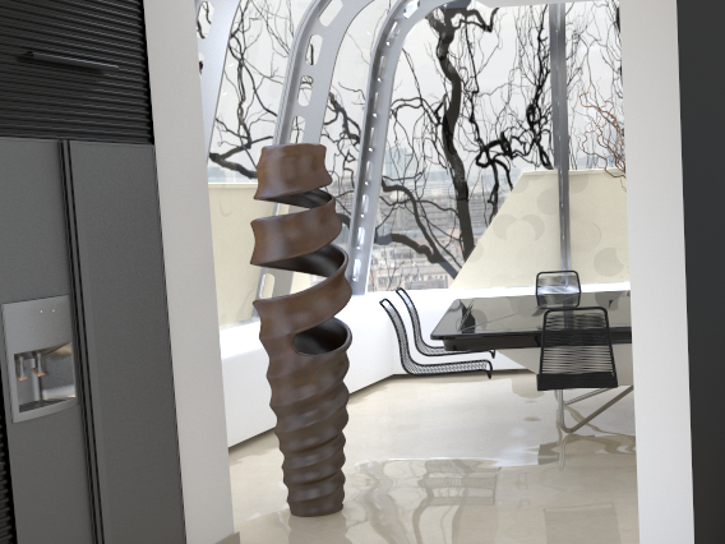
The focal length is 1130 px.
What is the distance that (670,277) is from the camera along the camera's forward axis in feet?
9.92

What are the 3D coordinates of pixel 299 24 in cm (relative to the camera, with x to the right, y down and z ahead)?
(-44, -175, 819)

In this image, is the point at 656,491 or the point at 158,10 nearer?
the point at 656,491

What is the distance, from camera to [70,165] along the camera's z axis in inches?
165

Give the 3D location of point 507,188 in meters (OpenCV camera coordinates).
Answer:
(1.28, -0.73, 9.94)

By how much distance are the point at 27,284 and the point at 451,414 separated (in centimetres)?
461

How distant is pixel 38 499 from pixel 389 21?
6.27m

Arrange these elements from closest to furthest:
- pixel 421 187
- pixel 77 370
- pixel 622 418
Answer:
1. pixel 77 370
2. pixel 622 418
3. pixel 421 187

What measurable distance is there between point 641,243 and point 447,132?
6.89 meters

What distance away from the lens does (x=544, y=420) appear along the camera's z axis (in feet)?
25.0

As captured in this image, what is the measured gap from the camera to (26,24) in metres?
4.02

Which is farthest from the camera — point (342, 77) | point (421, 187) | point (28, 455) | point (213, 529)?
point (421, 187)

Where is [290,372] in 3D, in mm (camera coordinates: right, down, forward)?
(-346, 483, 5464)

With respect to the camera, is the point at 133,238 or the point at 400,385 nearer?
the point at 133,238

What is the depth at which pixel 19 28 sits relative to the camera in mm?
3979

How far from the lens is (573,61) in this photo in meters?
9.50

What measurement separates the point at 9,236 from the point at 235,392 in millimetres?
3529

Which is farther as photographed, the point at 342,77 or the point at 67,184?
the point at 342,77

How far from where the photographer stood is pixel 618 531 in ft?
16.3

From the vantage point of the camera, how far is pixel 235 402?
7.26 metres

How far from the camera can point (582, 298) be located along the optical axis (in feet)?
27.1

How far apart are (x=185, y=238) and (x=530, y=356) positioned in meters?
2.61

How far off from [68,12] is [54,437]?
60.4 inches
